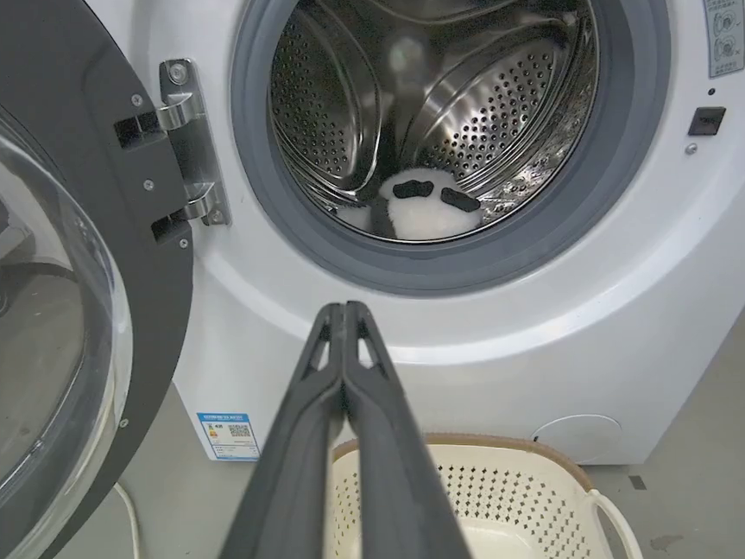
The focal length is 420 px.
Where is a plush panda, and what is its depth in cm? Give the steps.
Pixel: (436, 212)
Edge pixels: (389, 216), (462, 192)
Apparent size = √((462 - 389)² + (216 - 192)²) = 77 px
Actual size ≈ 9.8 cm
Depth = focal length × actual size / apparent size = 420 × 9.8 / 77 = 53.5 cm
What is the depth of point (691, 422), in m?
0.632
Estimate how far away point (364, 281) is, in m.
0.431
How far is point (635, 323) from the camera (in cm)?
41.2
